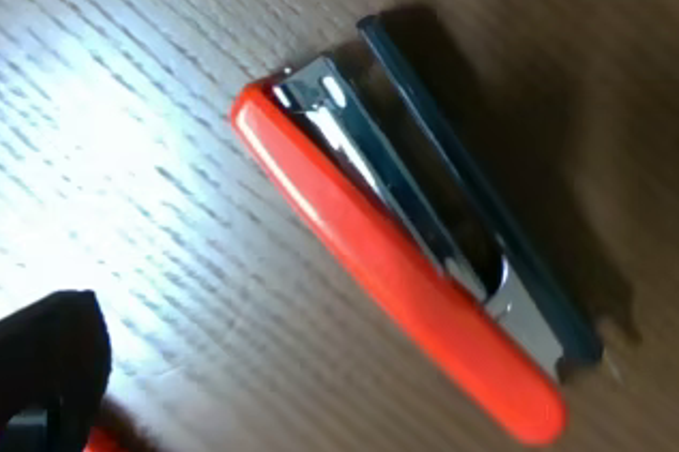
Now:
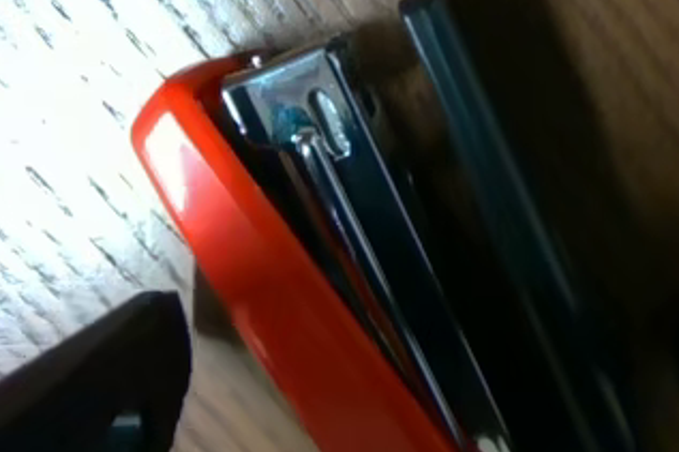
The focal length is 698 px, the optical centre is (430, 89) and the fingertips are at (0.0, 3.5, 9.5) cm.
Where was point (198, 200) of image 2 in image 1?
[270, 144]
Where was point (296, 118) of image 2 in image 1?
[314, 94]
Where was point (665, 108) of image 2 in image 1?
[512, 62]
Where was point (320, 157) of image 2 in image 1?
[330, 112]
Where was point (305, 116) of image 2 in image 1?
[318, 92]
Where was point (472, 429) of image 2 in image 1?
[437, 250]
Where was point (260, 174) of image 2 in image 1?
[300, 125]
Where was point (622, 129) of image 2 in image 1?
[490, 78]
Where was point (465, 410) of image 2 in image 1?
[429, 237]
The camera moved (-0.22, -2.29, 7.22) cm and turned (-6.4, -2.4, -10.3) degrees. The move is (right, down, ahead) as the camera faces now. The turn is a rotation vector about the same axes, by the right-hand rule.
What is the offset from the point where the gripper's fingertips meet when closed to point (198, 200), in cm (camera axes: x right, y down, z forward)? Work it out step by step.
Same point in image 1: (270, 144)
Lens distortion: small
Corrected for the turn = (270, 144) rotated by (6.4, 2.4, 10.3) degrees = (300, 40)
Shift in y = 40 - 200 = -160 px
Pixels from centre = 40 - 89 = -49 px
Depth = (focal length * move down - pixels from centre * move ahead) / shift = (698 * (-2.29) - (-49) * 7.22) / (-160) = (-1598.42 - (-353.78)) / (-160) = -1244.64 / (-160) = 7.8 cm
Right of the camera = (x - centre x) * depth / focal length = (198 - 430) * 7.8 / 698 = -2.6 cm
Down from the camera = (y - centre y) * depth / focal length = (200 - 89) * 7.8 / 698 = 1.2 cm
Offset = (right, down, depth) - fingertips = (-2.6, 1.2, 7.8) - (0.0, 3.5, 9.5) = (-2.6, -2.3, -1.7) cm
Is that point where the fingertips would close? no
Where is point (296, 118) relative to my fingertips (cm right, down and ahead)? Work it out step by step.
Same point in image 1: (314, 94)
Lens distortion: small
Corrected for the turn = (314, 94) rotated by (6.4, 2.4, 10.3) degrees = (351, -2)
Shift in y = -2 - 118 = -120 px
Pixels from centre = -2 - 89 = -91 px
Depth = (focal length * move down - pixels from centre * move ahead) / shift = (698 * (-2.29) - (-91) * 7.22) / (-120) = (-1598.42 - (-657.02)) / (-120) = -941.4 / (-120) = 7.8 cm
Right of the camera = (x - centre x) * depth / focal length = (296 - 430) * 7.8 / 698 = -1.5 cm
Down from the camera = (y - centre y) * depth / focal length = (118 - 89) * 7.8 / 698 = 0.3 cm
Offset = (right, down, depth) - fingertips = (-1.5, 0.3, 7.8) - (0.0, 3.5, 9.5) = (-1.5, -3.2, -1.7) cm
Is that point where the fingertips would close? no
